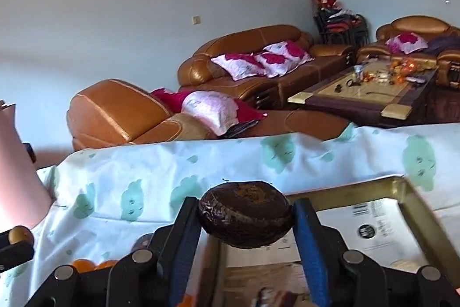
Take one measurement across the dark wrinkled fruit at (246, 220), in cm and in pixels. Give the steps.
True span ≈ 2.9 cm
Opposite edges: (245, 181), (247, 249)
Span in the image = √((247 - 245)² + (249 - 181)²) = 68 px
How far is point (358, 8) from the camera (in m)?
3.714
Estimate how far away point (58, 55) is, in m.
1.831
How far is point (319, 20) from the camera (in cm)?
383.8
